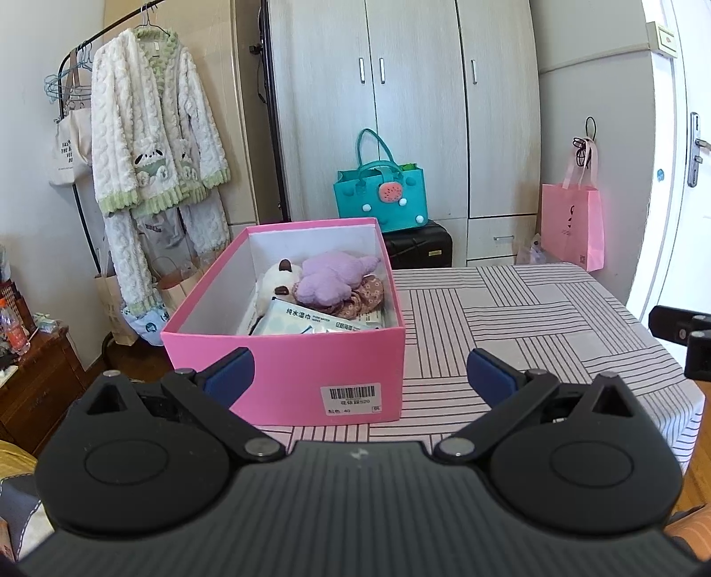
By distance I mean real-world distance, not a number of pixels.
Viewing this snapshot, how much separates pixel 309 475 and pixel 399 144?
4.042 feet

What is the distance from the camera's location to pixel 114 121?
0.67 metres

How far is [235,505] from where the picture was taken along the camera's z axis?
0.04 metres

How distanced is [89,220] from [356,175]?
1208mm

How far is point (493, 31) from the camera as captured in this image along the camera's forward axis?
96.1 cm

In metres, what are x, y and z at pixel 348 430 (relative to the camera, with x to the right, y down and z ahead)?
(-0.009, 0.144, 0.281)

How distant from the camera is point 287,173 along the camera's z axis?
3.858 ft

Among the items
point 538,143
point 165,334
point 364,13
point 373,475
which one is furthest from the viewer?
point 538,143

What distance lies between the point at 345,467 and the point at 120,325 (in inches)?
61.44

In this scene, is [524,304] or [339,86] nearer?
[524,304]

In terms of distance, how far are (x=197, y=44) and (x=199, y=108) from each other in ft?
1.13

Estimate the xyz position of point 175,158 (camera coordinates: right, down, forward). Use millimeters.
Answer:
(-611, -386, 944)

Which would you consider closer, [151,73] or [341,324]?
[341,324]

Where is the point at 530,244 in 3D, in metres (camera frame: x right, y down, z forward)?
(0.755, -0.127, 1.312)

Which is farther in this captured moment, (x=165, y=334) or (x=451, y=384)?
(x=451, y=384)

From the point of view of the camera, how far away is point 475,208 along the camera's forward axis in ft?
4.22

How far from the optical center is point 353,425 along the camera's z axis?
287 mm

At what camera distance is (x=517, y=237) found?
1.35 m

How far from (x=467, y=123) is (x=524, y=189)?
0.38m

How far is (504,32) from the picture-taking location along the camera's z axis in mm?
961

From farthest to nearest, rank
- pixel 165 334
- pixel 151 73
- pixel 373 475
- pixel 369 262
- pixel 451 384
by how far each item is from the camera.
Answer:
pixel 151 73 > pixel 369 262 > pixel 451 384 > pixel 165 334 > pixel 373 475

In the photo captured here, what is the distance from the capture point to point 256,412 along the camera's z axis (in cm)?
27.7

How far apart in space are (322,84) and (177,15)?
777 millimetres
